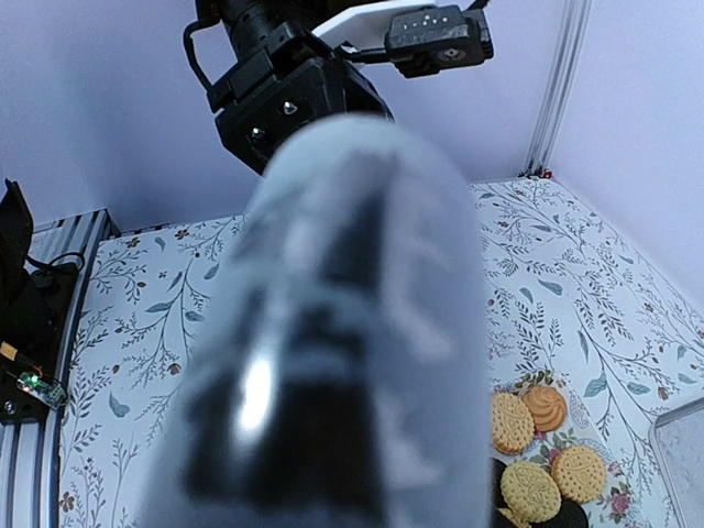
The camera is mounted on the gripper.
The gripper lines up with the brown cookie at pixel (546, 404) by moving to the right.
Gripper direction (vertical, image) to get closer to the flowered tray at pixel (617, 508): down.
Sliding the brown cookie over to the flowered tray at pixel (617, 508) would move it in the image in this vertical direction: down.
